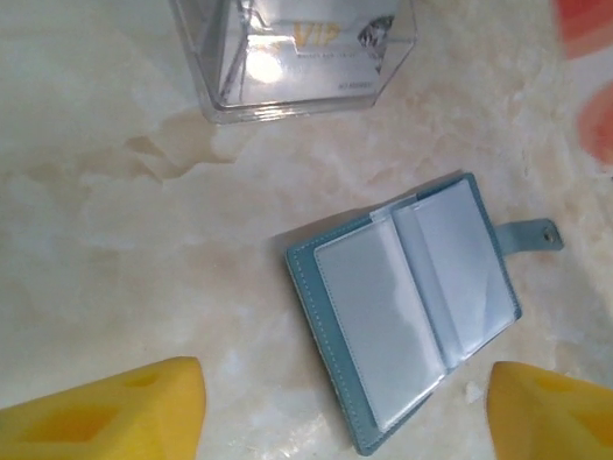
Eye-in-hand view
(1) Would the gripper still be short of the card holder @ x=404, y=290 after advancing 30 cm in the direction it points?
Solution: no
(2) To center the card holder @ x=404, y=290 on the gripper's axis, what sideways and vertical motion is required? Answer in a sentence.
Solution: Move 3.2 cm to the right and 7.1 cm down.
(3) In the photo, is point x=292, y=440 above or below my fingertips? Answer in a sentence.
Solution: In the photo, point x=292, y=440 is below the fingertips.
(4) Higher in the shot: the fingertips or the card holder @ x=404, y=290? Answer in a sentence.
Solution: The card holder @ x=404, y=290 is higher in the shot.
